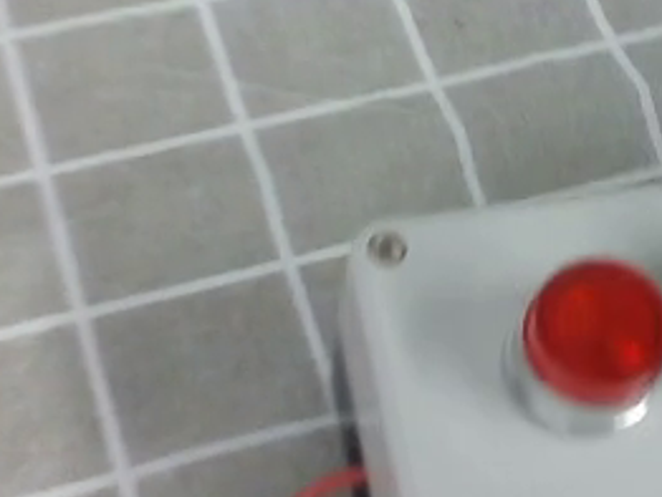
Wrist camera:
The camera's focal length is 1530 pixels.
<question>Camera distance of the point at (574, 296) (centimeters)?</question>
<answer>25.3 cm.</answer>
<question>How far back is the point at (445, 13) relative to the switch at (471, 432), as seen by the camera (centimeters)?</question>
<answer>12.0 cm.</answer>
<question>Camera distance of the point at (461, 107) (centimeters)?</question>
<answer>36.8 cm.</answer>
<question>Work out how far the point at (162, 84) is from the camera's viewpoint. In centimeters, please.</question>
<answer>36.7 cm.</answer>
<question>Which one's further back, the point at (597, 213) or the point at (296, 268)?</question>
<answer>The point at (296, 268).</answer>
